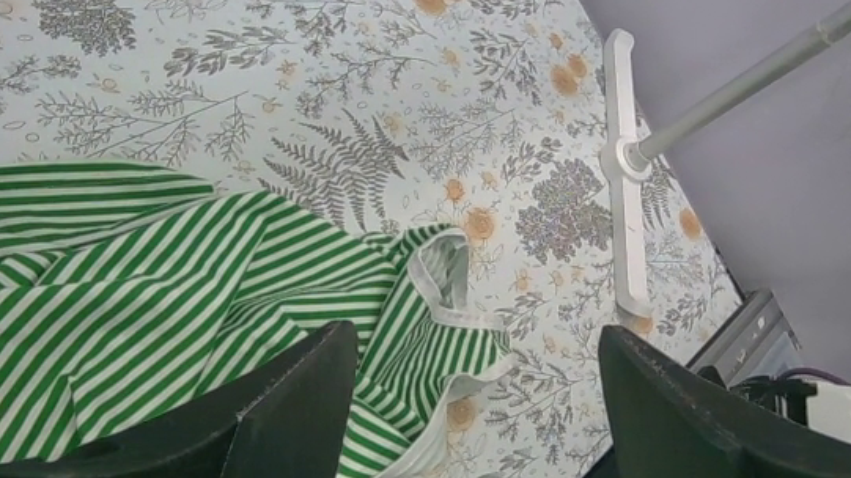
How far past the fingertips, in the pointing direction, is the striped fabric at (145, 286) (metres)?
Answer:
About 0.117 metres.
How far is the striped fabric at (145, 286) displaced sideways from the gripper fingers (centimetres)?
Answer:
18.0 centimetres left.
